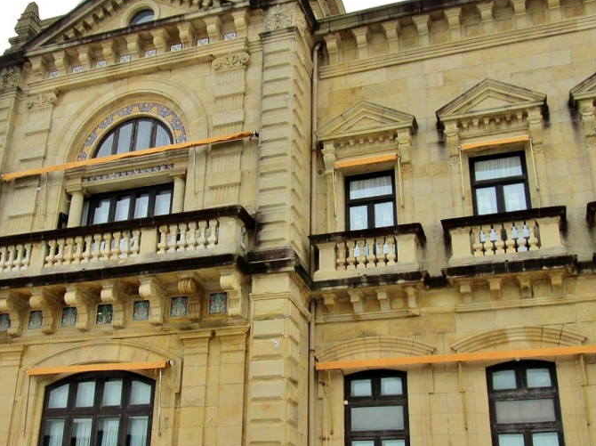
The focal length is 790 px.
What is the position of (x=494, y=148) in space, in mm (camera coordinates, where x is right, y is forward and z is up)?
(4468, 18286, 1702)

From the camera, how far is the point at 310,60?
2044 centimetres

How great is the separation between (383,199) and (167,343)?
6071 millimetres

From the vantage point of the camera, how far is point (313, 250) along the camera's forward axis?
1782 centimetres

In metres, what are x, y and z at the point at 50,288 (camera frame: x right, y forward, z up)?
(-5.48, 17.10, -1.45)

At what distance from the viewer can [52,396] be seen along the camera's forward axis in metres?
17.2

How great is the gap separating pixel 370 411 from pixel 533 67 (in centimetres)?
892

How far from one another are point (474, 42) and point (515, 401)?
29.0ft

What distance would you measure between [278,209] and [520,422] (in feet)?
21.5

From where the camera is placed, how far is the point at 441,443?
50.7ft

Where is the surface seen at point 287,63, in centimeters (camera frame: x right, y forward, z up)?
(-25, 1897, 381)

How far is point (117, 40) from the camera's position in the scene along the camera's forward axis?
2094 cm

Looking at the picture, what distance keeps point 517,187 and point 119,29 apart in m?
11.0

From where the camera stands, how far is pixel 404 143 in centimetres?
1865

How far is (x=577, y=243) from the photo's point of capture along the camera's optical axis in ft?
54.3

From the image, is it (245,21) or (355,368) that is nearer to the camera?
(355,368)

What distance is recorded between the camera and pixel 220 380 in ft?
52.2

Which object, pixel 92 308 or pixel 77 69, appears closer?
pixel 92 308

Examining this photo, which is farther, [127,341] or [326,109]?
[326,109]

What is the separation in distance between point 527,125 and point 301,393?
7925mm

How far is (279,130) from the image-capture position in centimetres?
1814
